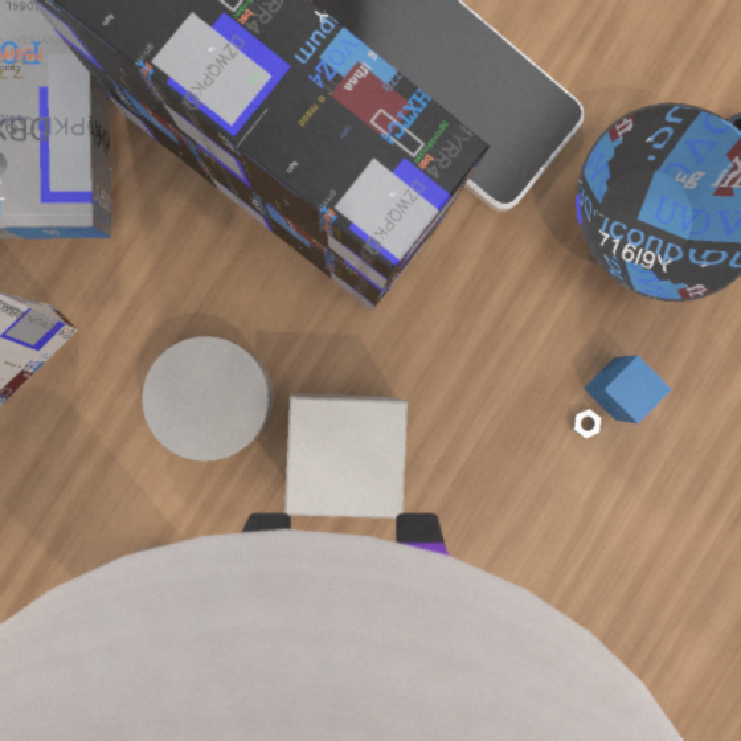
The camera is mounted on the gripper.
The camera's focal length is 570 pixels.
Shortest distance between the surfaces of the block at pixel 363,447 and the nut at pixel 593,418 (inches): 3.7
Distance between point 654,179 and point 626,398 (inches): 4.7
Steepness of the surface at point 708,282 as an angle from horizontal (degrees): 54
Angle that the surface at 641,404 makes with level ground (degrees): 0
